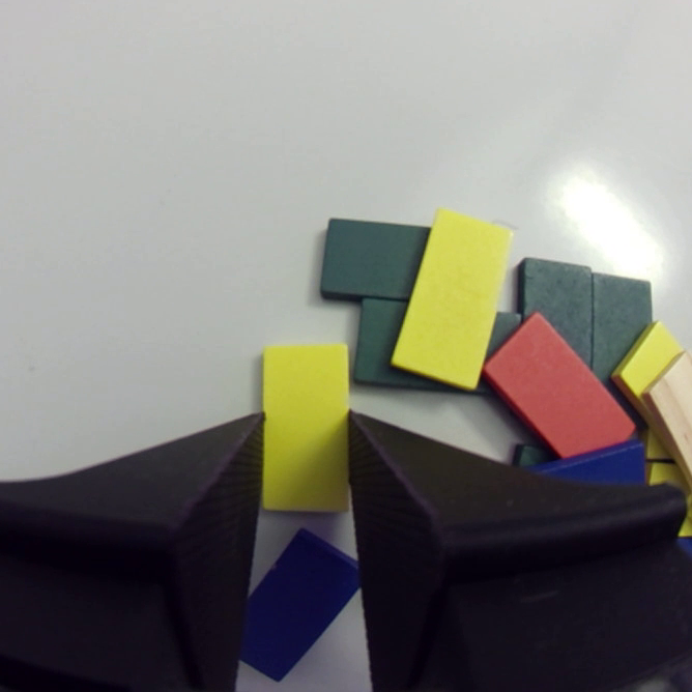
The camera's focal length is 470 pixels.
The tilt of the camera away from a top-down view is 9°.
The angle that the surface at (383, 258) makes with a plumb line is 89°.
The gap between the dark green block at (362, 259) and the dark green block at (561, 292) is 26 mm.
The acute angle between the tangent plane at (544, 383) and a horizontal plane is 3°.
